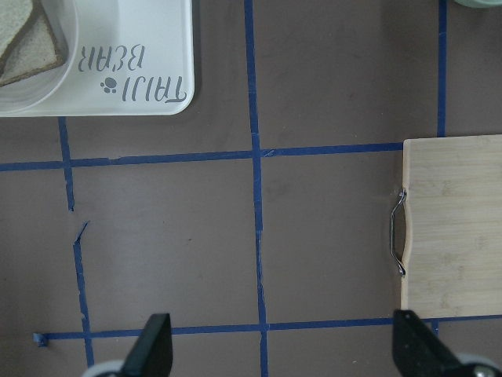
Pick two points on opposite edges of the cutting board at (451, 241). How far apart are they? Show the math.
Real size ≈ 23.4 cm
Edges: (451, 137), (451, 316)
Size in the image = 316 − 137 = 179 px
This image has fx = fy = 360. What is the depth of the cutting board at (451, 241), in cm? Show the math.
Depth = focal length × real size ÷ size in the image = 360 × 23.4 ÷ 179 = 47.1 cm
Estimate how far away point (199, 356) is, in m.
0.51
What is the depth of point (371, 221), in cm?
48.0
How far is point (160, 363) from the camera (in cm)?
12.8
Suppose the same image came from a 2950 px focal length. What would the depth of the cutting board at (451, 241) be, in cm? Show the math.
Depth = focal length × real size ÷ size in the image = 2950 × 23.4 ÷ 179 = 385.6 cm
